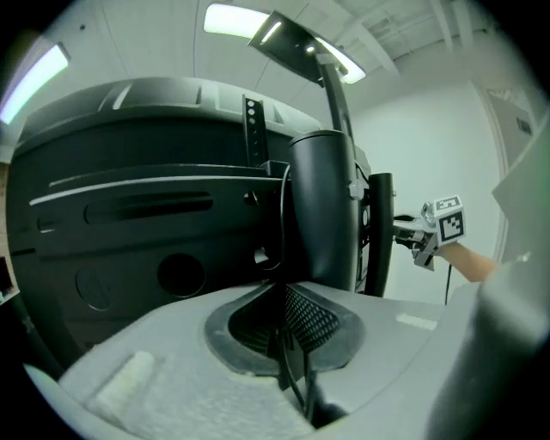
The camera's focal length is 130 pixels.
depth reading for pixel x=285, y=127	22.8 cm.
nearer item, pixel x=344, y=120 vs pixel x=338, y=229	Pixel x=338, y=229.
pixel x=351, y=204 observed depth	7.9 cm.
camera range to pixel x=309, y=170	7.8 cm.
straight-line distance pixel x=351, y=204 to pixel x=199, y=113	22.0 cm.
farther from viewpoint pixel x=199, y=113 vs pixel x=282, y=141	Pixel x=282, y=141.
